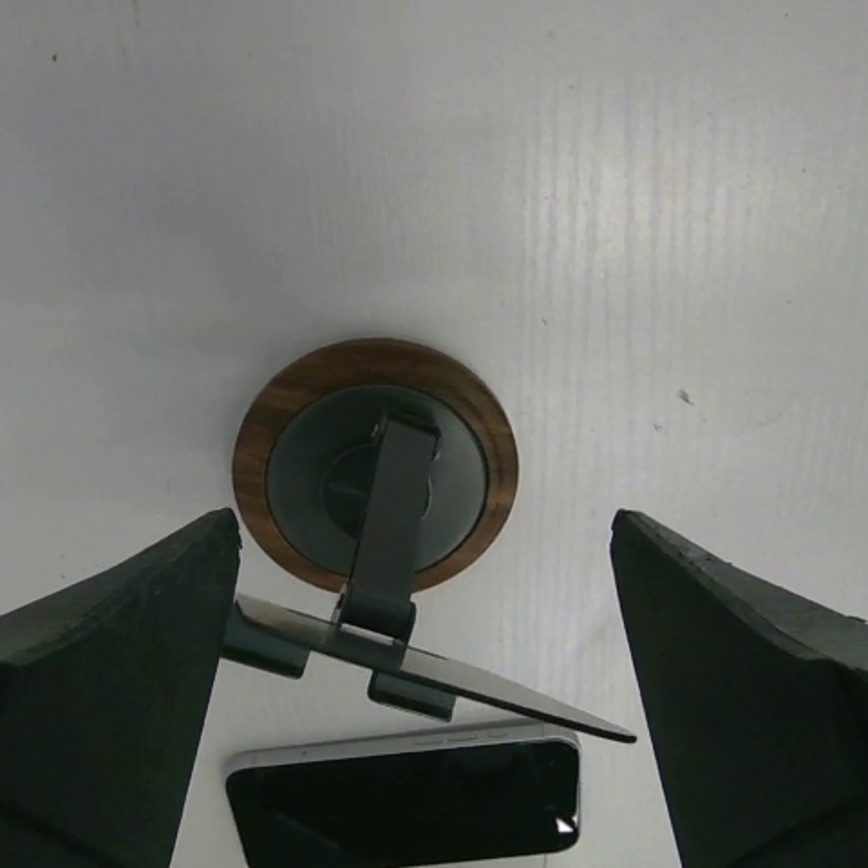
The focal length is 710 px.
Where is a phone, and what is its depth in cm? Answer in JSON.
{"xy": [467, 794], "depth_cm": 29.7}
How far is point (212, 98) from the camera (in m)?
0.192
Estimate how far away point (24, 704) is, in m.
0.073
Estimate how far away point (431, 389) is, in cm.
22.3
